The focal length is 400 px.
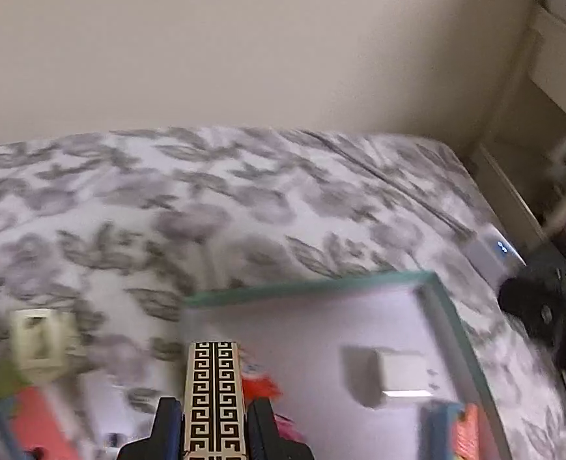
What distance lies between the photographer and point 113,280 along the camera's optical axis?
0.305 m

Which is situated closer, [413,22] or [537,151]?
[413,22]

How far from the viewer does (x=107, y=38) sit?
0.380 meters

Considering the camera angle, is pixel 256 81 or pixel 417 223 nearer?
pixel 417 223

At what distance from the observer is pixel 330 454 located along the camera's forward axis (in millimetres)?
246

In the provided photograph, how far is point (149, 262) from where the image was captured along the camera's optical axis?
325 millimetres

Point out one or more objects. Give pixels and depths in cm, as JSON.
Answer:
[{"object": "patterned lighter", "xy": [215, 420], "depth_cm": 10.2}]

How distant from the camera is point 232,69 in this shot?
1.484ft

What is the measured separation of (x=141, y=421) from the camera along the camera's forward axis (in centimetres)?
23.5

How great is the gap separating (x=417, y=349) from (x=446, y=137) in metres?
0.421

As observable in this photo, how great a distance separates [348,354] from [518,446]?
0.628ft

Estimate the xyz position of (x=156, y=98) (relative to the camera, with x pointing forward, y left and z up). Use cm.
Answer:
(44.2, 14.2, 16.1)

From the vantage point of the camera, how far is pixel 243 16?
1.358 ft

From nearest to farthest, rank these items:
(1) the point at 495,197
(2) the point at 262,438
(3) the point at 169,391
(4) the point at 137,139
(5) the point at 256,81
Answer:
(2) the point at 262,438
(3) the point at 169,391
(4) the point at 137,139
(5) the point at 256,81
(1) the point at 495,197

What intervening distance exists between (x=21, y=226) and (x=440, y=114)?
23.10 inches

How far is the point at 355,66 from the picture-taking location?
0.494 metres

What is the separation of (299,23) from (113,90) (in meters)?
0.231

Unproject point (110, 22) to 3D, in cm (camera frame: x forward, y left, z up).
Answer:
(37.0, 17.3, 23.8)
